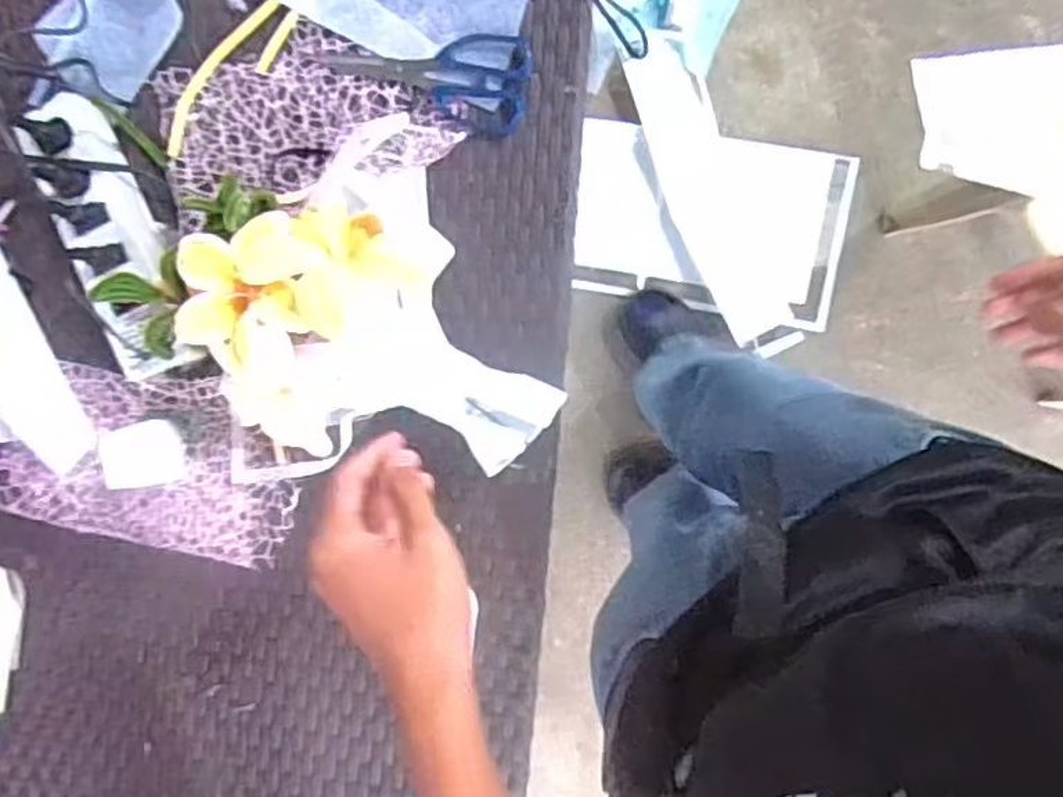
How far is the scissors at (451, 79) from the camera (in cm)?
72.2
